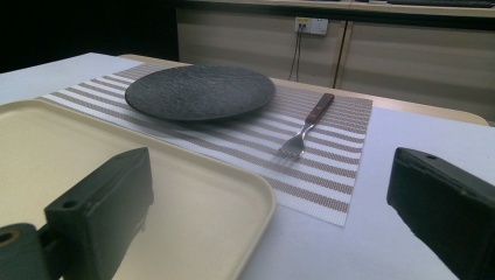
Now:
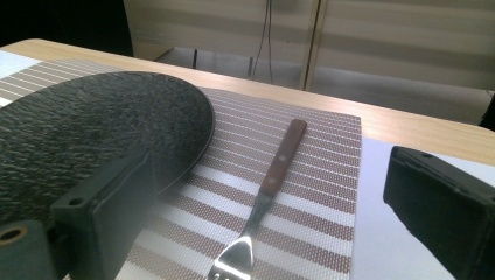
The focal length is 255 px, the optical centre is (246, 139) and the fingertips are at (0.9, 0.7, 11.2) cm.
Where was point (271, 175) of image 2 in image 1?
[313, 113]
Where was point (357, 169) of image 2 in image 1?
[368, 118]
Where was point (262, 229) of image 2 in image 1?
[308, 136]
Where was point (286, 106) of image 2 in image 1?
[319, 92]
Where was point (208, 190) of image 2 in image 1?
[273, 121]
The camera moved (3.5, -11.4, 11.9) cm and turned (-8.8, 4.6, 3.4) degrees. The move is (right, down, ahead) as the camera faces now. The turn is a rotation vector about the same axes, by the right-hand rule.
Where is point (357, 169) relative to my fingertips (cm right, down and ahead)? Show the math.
Same point in image 1: (368, 118)
Lens distortion: small
Without the rotation = (368, 118) rotated by (8.8, -4.6, -3.4) degrees = (344, 73)
Parallax in y = 73 - 169 = -96 px
Pixels from centre = 73 - 139 = -66 px
Depth = (focal length * move down - pixels from centre * move ahead) / parallax = (255 * (-11.4) - (-66) * 11.9) / (-96) = (-2907 - (-785.4)) / (-96) = -2121.6 / (-96) = 22.1 cm
Right of the camera = (x - centre x) * depth / focal length = (357 - 246) * 22.1 / 255 = 9.6 cm
Down from the camera = (y - centre y) * depth / focal length = (169 - 139) * 22.1 / 255 = 2.6 cm
Offset = (right, down, depth) - fingertips = (9.6, 2.6, 22.1) - (0.9, 0.7, 11.2) = (8.7, 1.9, 10.9) cm
Between the fingers? no
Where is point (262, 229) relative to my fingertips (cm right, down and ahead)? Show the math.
Same point in image 1: (308, 136)
Lens distortion: small
Without the rotation = (308, 136) rotated by (8.8, -4.6, -3.4) degrees = (286, 94)
Parallax in y = 94 - 229 = -135 px
Pixels from centre = 94 - 139 = -45 px
Depth = (focal length * move down - pixels from centre * move ahead) / parallax = (255 * (-11.4) - (-45) * 11.9) / (-135) = (-2907 - (-535.5)) / (-135) = -2371.5 / (-135) = 17.6 cm
Right of the camera = (x - centre x) * depth / focal length = (262 - 246) * 17.6 / 255 = 1.1 cm
Down from the camera = (y - centre y) * depth / focal length = (229 - 139) * 17.6 / 255 = 6.2 cm
Offset = (right, down, depth) - fingertips = (1.1, 6.2, 17.6) - (0.9, 0.7, 11.2) = (0.2, 5.5, 6.4) cm
Between the fingers? no
